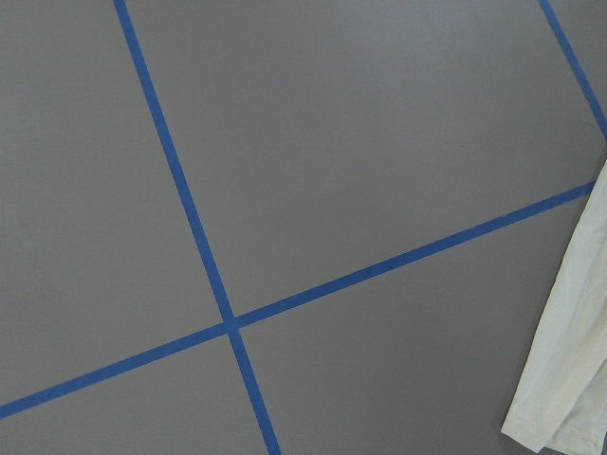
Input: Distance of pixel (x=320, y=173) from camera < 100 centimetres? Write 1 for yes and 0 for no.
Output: 1
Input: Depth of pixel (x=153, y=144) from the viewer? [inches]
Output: 15.9 inches
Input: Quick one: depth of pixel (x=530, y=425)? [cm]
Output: 37.5 centimetres
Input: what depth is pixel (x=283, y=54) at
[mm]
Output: 424 millimetres
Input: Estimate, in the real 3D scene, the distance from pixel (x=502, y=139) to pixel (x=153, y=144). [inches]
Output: 12.9 inches
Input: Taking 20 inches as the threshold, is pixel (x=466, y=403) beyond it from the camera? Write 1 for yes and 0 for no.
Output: 0
